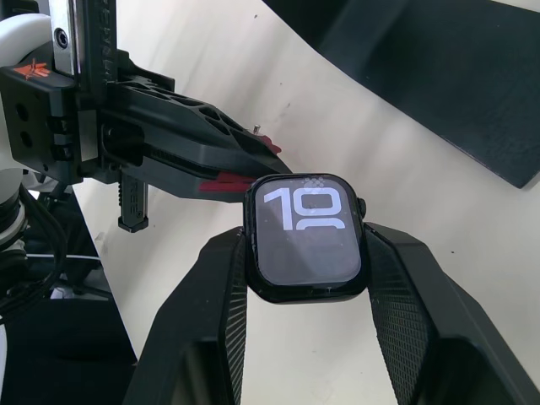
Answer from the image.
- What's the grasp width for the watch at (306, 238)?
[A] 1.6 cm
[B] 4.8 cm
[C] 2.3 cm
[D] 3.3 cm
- D
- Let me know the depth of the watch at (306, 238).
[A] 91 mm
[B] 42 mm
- A
